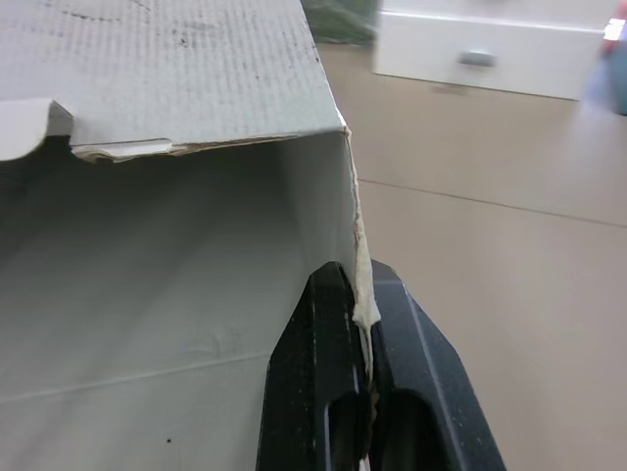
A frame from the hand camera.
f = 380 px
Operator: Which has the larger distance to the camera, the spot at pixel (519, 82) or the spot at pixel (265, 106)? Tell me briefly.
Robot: the spot at pixel (519, 82)
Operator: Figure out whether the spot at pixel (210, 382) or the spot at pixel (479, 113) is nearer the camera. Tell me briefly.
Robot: The spot at pixel (210, 382) is in front.
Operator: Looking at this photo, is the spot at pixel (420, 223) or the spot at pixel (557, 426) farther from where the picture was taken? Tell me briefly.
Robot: Probably the spot at pixel (420, 223).
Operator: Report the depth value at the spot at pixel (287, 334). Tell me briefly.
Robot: Its depth is about 0.066 meters.
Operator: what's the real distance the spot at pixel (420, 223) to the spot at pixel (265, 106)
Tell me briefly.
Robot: 0.123 meters
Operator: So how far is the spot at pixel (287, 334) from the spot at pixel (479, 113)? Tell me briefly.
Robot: Around 0.245 meters.
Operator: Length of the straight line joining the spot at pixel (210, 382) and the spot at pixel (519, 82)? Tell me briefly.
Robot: About 0.289 meters.
